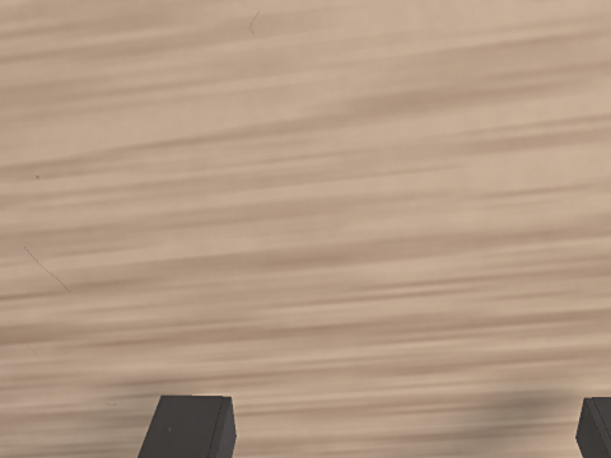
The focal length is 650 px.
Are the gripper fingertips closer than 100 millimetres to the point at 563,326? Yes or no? Yes
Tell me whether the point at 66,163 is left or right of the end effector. Left
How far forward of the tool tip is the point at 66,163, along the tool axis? ~1.9 centimetres
